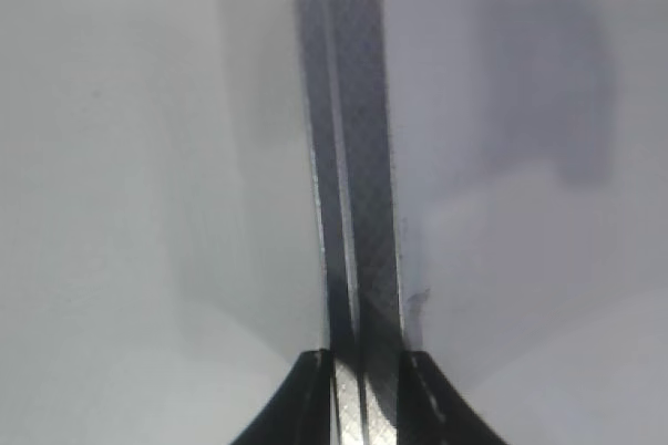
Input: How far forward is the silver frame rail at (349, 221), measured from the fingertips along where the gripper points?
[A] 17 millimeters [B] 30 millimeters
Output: [A] 17 millimeters
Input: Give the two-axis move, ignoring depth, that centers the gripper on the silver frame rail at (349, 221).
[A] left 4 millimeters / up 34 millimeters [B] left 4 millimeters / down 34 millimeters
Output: [A] left 4 millimeters / up 34 millimeters
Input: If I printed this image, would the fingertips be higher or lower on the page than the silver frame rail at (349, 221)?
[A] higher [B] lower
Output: [B] lower
